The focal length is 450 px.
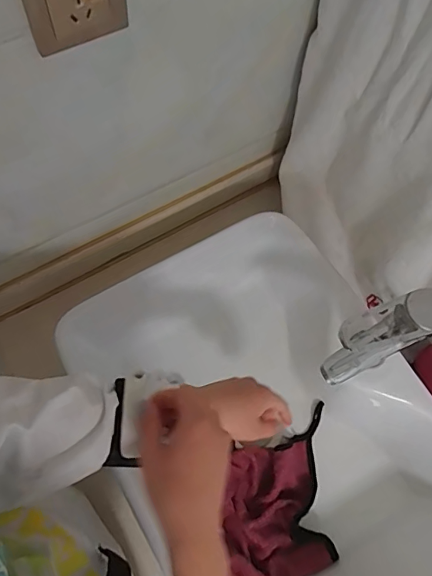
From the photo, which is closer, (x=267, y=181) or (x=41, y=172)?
(x=41, y=172)

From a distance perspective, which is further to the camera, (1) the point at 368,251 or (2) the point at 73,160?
(1) the point at 368,251

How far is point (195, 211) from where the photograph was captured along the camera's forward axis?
0.763 metres

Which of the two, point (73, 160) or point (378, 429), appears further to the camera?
point (378, 429)

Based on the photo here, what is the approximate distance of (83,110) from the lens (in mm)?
470

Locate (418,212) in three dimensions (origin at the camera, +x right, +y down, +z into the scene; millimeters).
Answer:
(240, -91, 549)

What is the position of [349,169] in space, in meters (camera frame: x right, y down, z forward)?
(0.189, -0.169, 0.653)

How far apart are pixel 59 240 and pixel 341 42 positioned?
43.7 cm

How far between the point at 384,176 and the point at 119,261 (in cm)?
42.0

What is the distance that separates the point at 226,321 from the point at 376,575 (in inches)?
14.07

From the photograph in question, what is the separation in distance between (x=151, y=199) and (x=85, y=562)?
18.44 inches

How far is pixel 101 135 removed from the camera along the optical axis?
1.699 ft

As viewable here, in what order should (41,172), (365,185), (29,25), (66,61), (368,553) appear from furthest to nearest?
1. (365,185)
2. (368,553)
3. (41,172)
4. (66,61)
5. (29,25)

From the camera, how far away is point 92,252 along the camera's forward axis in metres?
0.697

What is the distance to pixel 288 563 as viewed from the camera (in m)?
0.574

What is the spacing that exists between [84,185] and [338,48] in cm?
34.5

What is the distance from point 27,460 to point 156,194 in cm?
42.3

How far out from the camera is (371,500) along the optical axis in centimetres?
60.0

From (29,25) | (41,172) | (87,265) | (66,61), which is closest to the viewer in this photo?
(29,25)

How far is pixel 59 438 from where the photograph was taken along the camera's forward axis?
0.380 meters

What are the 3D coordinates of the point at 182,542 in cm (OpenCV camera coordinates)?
(-2.4, 17.5, 31.3)

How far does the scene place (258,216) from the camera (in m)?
0.637

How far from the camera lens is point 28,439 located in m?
0.369
